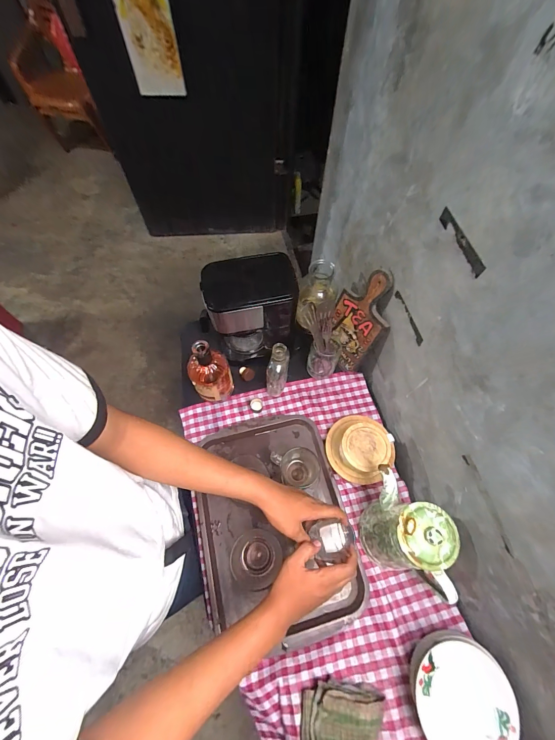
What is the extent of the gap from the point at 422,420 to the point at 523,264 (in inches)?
13.87

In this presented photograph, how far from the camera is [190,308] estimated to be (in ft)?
5.88

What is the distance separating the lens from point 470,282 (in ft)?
1.42

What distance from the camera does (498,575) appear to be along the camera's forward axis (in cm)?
48.2

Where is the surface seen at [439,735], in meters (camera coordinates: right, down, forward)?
(0.243, 0.548, 0.454)

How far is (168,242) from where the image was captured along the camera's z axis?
6.693ft

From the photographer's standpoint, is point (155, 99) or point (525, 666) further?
point (155, 99)

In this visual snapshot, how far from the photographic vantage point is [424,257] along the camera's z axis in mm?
528

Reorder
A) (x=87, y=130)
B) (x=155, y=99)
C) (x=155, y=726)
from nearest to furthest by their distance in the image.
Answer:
(x=155, y=726)
(x=155, y=99)
(x=87, y=130)

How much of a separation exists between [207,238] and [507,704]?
2297 mm

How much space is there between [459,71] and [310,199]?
233.1 cm

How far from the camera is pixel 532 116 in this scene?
31.7cm

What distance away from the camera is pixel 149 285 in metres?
1.90

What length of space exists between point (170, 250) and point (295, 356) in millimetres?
1615

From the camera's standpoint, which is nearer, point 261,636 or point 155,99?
point 261,636

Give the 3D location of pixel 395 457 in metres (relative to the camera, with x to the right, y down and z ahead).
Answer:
(0.280, 0.208, 0.721)

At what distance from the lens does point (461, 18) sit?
15.65 inches

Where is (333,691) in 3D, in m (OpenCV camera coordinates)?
(0.092, 0.524, 0.494)

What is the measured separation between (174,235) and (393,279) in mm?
1875

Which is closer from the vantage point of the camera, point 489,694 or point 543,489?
point 543,489

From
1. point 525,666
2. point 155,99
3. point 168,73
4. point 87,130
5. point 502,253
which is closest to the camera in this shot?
point 502,253

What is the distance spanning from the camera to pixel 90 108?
1.81 metres

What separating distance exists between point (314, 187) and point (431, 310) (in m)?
2.44
